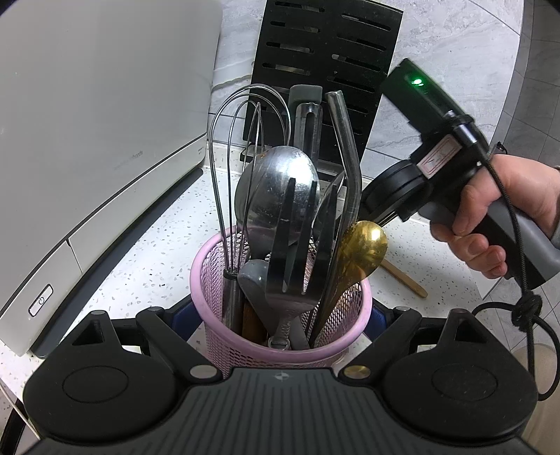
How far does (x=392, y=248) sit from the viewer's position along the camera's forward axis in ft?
1.114

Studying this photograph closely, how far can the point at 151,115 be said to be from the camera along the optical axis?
22.6cm

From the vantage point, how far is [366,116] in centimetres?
29.4

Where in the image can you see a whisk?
[242,147]

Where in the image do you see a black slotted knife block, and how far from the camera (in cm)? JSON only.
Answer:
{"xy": [326, 53], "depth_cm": 25.5}

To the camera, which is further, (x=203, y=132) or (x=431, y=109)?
(x=203, y=132)

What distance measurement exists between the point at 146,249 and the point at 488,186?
0.314 meters

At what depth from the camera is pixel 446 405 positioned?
0.045 m

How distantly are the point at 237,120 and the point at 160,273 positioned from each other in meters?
0.262

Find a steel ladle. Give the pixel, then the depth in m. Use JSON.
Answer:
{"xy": [273, 196], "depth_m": 0.122}

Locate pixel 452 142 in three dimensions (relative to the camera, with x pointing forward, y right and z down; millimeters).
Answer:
(129, 110, -62)

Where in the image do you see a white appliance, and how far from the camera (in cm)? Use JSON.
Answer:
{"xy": [88, 140], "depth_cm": 15.3}

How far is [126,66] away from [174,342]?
218 mm

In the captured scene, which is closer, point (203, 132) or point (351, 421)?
point (351, 421)

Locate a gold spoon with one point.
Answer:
(364, 245)

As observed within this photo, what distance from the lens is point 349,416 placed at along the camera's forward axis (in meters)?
0.048

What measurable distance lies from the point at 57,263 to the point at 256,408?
7.75 inches

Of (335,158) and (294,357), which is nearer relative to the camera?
(294,357)

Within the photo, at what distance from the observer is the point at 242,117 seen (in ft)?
1.208

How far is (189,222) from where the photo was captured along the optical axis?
1.014 feet

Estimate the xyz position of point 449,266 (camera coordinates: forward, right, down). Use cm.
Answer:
(33.3, 26.0, 3.8)

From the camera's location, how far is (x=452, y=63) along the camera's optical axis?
25.5 cm

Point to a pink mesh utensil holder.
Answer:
(280, 350)
